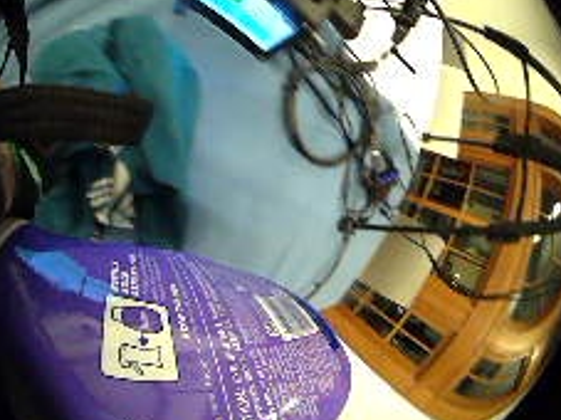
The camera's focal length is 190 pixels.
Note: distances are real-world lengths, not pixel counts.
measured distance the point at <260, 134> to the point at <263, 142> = 0.4 inches
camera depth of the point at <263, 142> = 8.3 inches
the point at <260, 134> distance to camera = 8.1 inches
